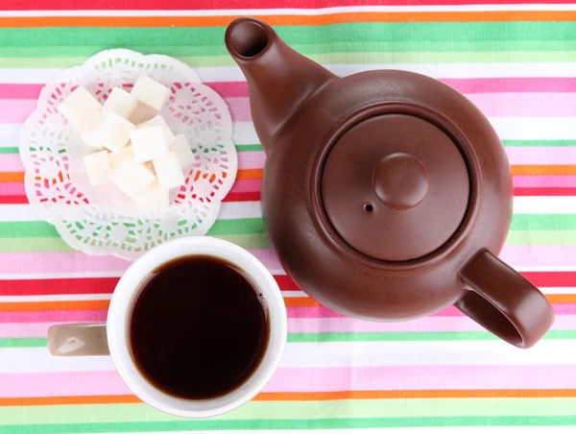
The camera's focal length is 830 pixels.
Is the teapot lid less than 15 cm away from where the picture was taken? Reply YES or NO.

NO

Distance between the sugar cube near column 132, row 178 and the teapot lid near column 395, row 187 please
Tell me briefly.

Around 16.1 cm.

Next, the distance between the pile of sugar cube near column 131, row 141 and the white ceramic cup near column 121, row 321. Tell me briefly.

They're about 9.9 cm apart.

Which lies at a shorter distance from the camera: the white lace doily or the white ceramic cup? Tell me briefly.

The white ceramic cup is closest.

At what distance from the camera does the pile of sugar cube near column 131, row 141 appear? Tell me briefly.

Somewhere near 42.9 cm.

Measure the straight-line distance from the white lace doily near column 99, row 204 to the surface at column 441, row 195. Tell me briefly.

roughly 19.2 cm

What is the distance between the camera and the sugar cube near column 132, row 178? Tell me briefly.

Approximately 42.6 cm.

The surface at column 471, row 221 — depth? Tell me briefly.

Its depth is about 34.4 cm.

